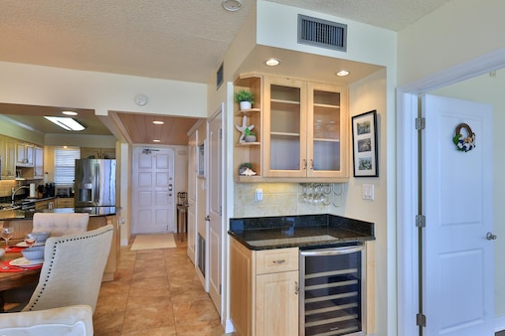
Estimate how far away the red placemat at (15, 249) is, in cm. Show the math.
Edge pixels: (5, 251), (27, 246)
Actual span ≈ 17.2 cm
Span in the image = sqrt((27 - 5)^2 + (251 - 246)^2) = 23 px
Focal length ≈ 290 px
Distance = focal length * actual span / span in the image = 290 * 17.2 / 23 = 216.9 cm
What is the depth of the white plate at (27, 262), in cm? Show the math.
Edge pixels: (9, 261), (41, 264)
Actual span ≈ 21.3 cm
Span in the image = sqrt((41 - 9)^2 + (264 - 261)^2) = 32 px
Distance = focal length * actual span / span in the image = 290 * 21.3 / 32 = 193.0 cm
